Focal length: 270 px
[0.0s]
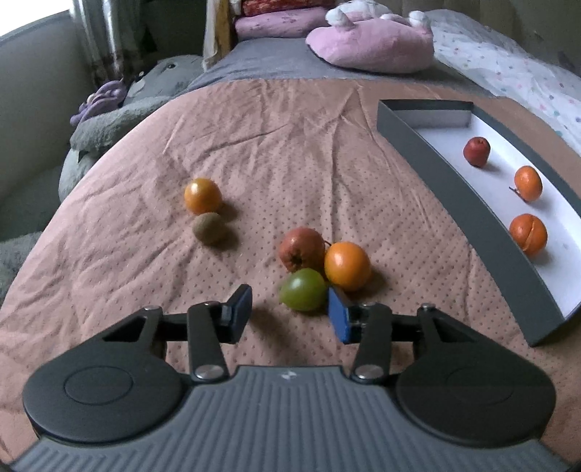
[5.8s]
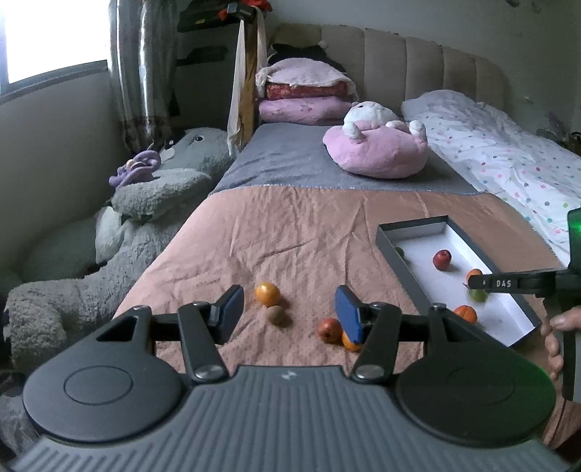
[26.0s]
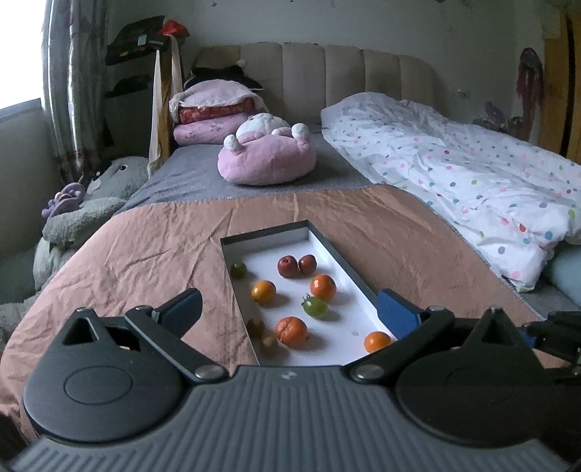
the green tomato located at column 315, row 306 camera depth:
0.371 meters
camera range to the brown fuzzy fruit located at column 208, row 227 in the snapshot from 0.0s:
0.206 meters
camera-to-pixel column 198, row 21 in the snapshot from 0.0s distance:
1.284 meters
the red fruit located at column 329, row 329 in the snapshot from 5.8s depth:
0.332 meters
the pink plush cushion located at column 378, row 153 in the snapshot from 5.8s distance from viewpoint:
0.704 meters
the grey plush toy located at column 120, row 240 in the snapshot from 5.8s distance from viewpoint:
0.810 meters
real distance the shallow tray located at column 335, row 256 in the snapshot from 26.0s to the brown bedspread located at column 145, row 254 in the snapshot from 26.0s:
0.379 meters
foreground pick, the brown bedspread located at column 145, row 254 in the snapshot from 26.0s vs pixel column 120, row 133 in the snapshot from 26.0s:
the brown bedspread located at column 145, row 254 in the snapshot from 26.0s
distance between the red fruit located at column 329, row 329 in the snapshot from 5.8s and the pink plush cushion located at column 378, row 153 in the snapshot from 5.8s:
0.537 meters
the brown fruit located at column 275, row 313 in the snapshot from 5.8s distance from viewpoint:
0.360 meters
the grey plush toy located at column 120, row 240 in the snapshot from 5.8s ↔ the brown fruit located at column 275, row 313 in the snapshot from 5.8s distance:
0.730 meters
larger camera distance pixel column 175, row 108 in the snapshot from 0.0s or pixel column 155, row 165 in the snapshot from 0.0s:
pixel column 175, row 108 in the snapshot from 0.0s
